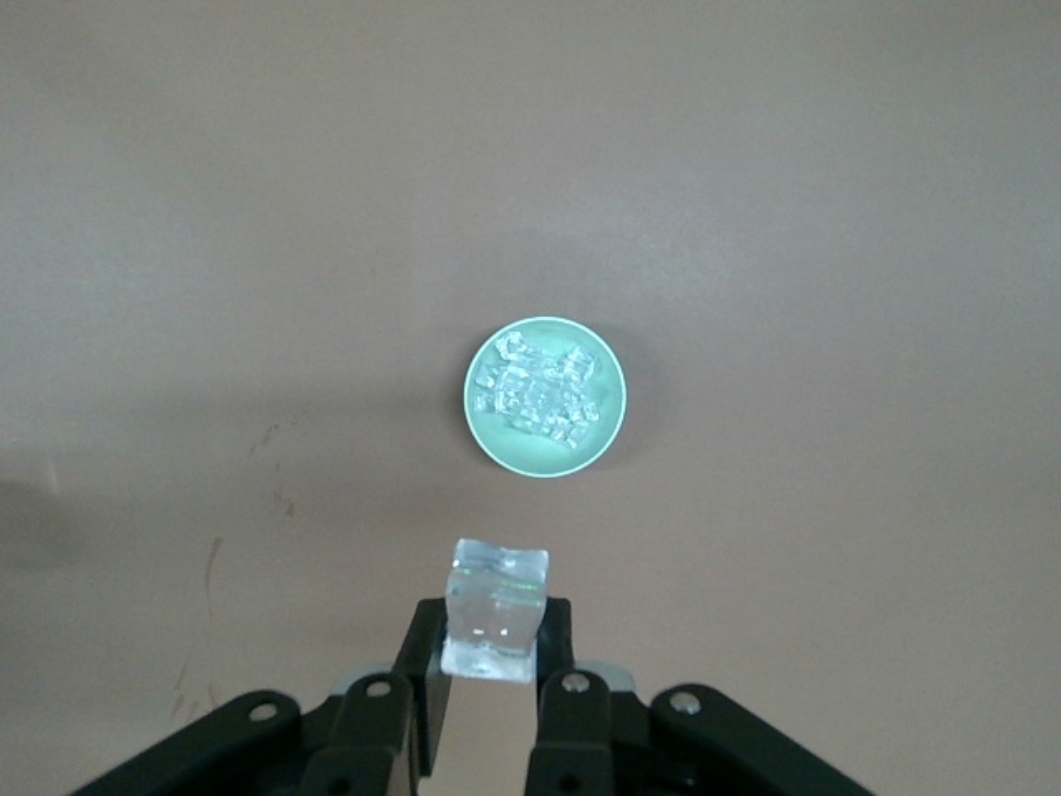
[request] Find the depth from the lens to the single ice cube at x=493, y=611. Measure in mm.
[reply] Roughly 142 mm.
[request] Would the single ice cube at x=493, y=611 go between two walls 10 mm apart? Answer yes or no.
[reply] No.
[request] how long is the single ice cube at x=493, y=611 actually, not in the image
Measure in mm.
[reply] Roughly 32 mm.
